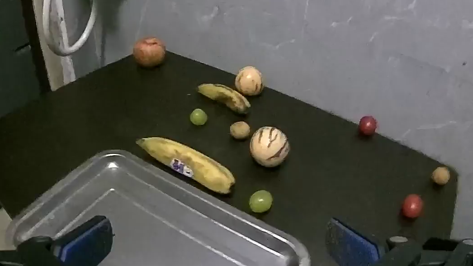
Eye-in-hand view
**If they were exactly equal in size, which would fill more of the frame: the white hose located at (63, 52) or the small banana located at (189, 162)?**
the small banana

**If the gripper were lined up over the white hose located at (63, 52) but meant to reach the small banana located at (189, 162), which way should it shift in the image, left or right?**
right

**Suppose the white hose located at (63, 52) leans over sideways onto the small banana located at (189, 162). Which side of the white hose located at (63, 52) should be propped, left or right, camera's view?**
right

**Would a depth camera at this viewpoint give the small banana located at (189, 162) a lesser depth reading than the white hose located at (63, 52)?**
yes

